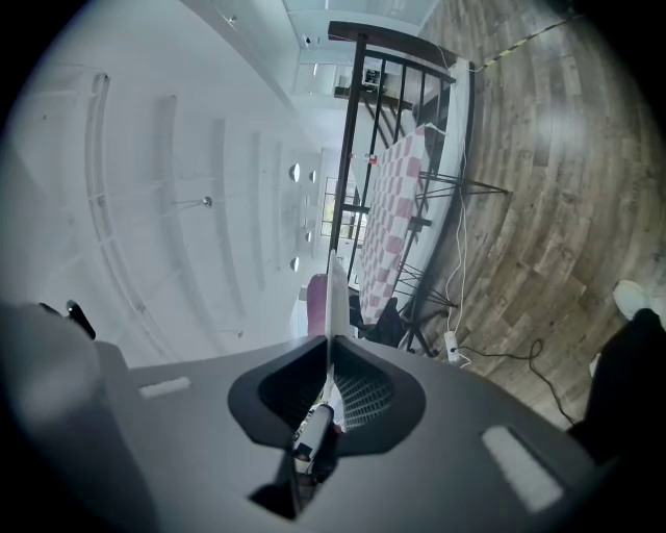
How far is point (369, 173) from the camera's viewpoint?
4.116 ft

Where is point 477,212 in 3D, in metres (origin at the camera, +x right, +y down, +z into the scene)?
(1.133, -0.401, 0.952)

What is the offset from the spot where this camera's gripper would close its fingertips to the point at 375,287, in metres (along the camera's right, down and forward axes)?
(0.255, 0.089, 0.801)

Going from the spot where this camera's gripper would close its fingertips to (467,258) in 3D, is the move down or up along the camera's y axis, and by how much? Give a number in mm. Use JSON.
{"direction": "up", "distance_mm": 94}

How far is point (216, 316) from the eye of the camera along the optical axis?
10.906 ft

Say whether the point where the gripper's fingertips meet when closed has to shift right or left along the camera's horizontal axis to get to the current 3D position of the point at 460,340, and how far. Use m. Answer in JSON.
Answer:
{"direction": "right", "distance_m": 1.007}

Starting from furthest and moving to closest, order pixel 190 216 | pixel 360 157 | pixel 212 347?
pixel 212 347 > pixel 190 216 > pixel 360 157

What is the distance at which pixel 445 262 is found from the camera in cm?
130.5

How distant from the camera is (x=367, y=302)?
1.012 metres

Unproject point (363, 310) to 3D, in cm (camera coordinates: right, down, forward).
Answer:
(21.7, 33.4, 108.3)

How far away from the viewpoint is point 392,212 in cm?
75.0

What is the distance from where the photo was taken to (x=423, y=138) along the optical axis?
50.6cm

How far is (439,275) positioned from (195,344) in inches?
183.75

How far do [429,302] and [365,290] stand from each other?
848 mm

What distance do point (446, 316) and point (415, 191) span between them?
1161 millimetres

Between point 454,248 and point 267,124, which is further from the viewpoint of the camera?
point 267,124

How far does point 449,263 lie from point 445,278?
0.139 metres

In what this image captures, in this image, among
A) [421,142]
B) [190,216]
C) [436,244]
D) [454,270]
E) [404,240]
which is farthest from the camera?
[190,216]

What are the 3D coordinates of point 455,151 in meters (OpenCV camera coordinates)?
(1.128, -1.039, 1.050)

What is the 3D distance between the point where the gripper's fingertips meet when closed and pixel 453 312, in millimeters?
1486

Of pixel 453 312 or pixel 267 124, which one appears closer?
pixel 453 312

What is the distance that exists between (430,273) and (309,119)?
4392mm

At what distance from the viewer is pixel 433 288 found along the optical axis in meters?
1.450

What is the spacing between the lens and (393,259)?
80.0 centimetres

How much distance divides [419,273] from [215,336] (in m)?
4.602

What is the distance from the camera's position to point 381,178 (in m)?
1.002

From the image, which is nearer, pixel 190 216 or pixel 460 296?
pixel 460 296
